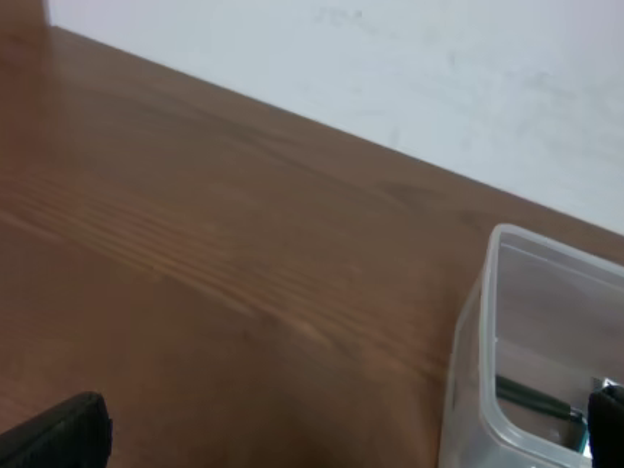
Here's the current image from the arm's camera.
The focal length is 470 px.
**Depth of the spot at pixel <364, 284> from the viewer? (Unit: mm)**
412 millimetres

**Depth estimate for the spot at pixel <542, 60>, please. (Unit: mm)**
508 millimetres

**Let me know the depth of the spot at pixel <550, 178>. (Unit: mm)**
577 millimetres

